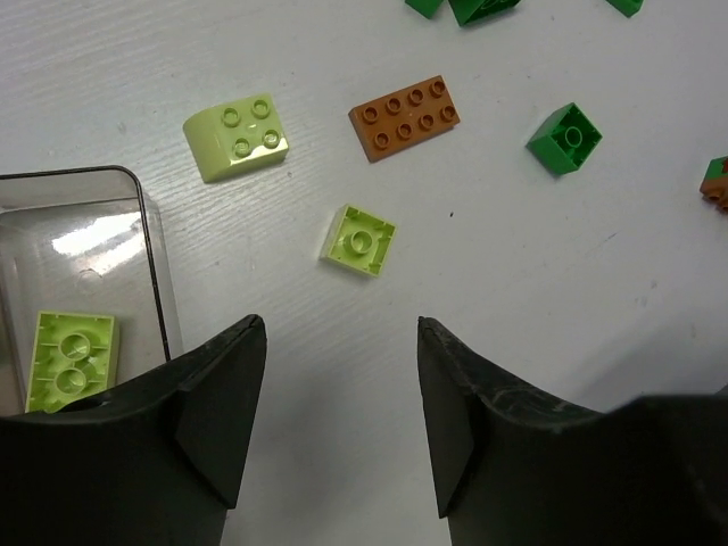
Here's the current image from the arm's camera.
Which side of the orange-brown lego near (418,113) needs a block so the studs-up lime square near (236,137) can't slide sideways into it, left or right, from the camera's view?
left
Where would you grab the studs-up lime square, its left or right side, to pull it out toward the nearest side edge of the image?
left
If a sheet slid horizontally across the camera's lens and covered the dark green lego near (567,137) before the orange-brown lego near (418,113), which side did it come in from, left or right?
right
